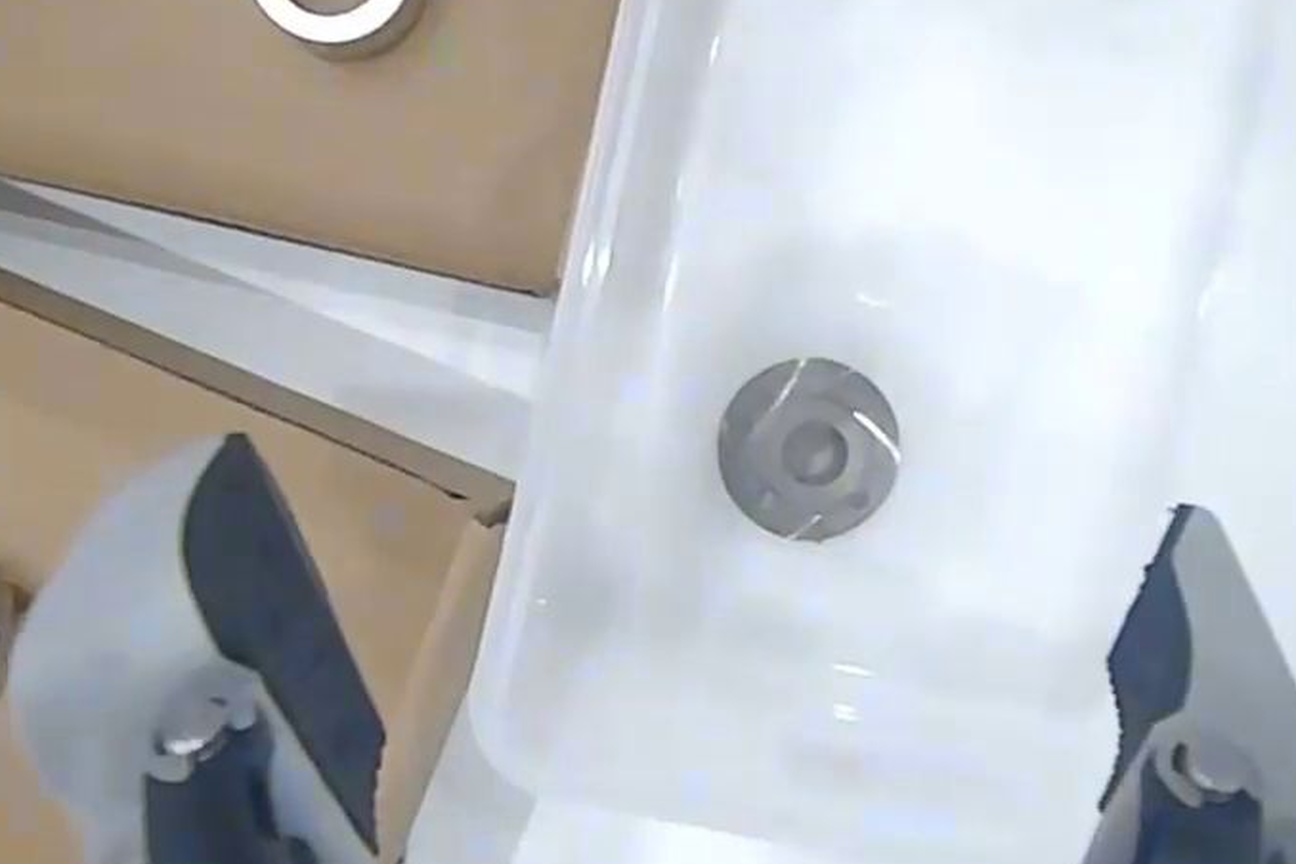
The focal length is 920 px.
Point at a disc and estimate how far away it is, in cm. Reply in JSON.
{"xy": [809, 452], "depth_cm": 26.8}
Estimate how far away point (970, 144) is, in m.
0.27
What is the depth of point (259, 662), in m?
0.10
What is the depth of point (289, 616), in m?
0.11
